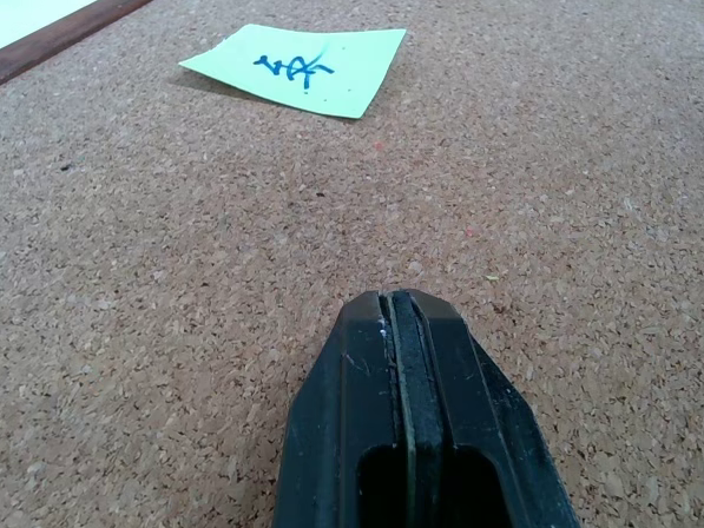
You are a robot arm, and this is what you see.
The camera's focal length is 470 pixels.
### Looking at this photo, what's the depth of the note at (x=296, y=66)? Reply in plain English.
Close to 7.2 in.

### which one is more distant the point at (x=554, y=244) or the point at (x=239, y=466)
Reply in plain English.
The point at (x=554, y=244) is the farther one.

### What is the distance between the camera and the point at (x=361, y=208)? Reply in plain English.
Roughly 5.2 in.

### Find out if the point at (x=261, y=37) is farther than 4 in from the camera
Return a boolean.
True

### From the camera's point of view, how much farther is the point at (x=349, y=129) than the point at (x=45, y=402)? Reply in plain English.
Close to 2.5 in.

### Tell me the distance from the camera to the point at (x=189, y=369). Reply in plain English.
Approximately 3.9 in.

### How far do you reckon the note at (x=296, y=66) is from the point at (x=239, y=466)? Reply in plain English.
~5.9 in

